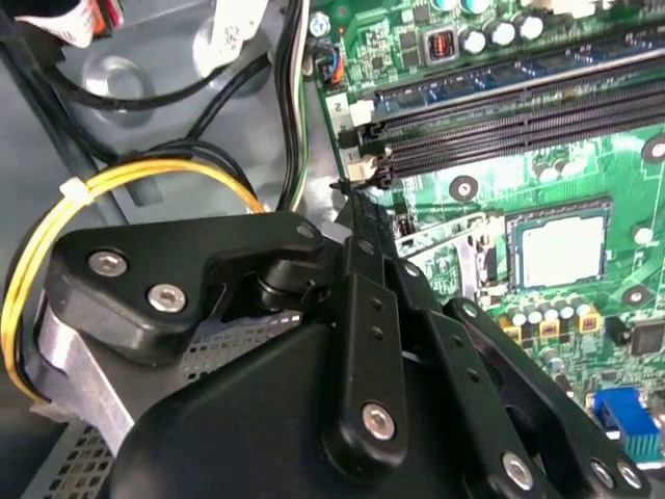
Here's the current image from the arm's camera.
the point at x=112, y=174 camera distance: 11 cm
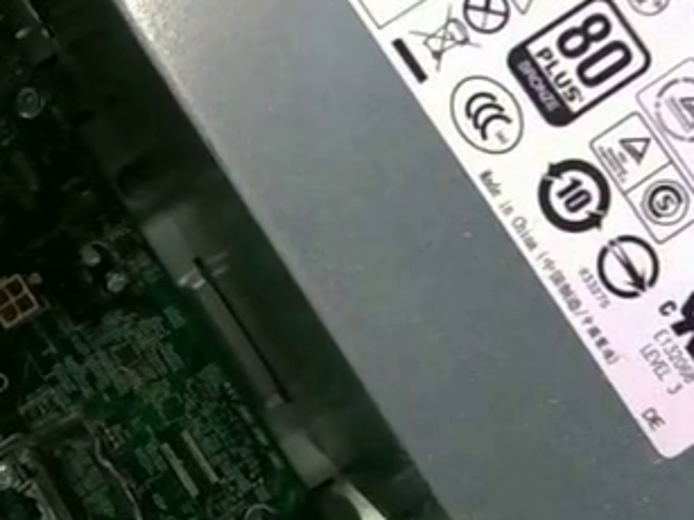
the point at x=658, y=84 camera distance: 9 cm
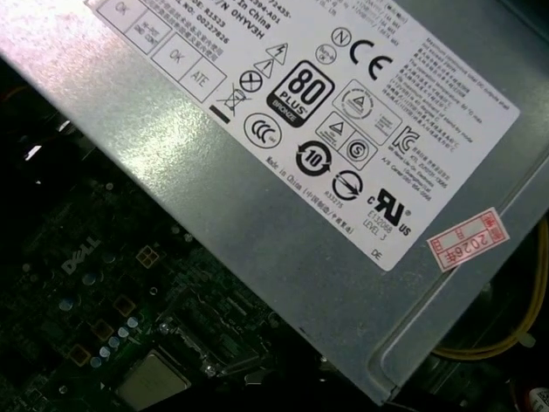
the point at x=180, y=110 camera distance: 7 cm
